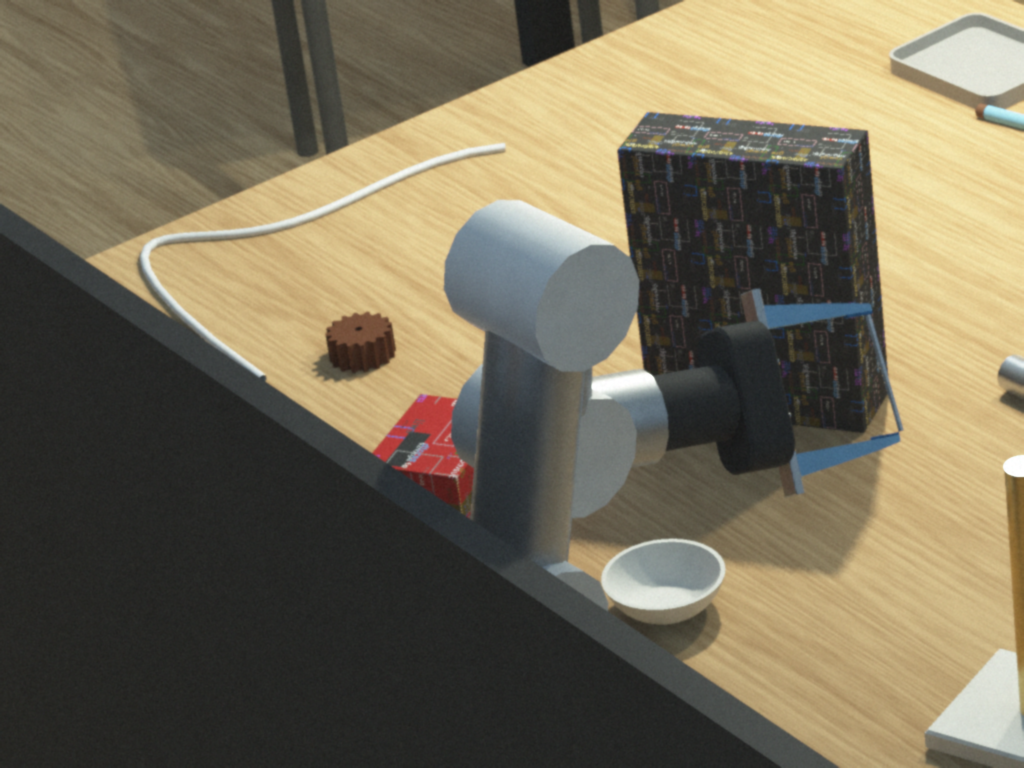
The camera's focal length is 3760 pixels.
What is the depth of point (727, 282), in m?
2.644
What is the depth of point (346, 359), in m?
2.827
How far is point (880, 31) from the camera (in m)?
3.212
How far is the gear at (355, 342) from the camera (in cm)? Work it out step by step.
Physical size ≈ 5.0 cm
Edge pixels: (328, 348), (393, 336)
Size in the image = √((393 - 328)² + (348 - 336)²) = 66 px
Distance from the camera = focal length × physical size / size in the image = 3760 × 5.0 / 66 = 284.8 cm
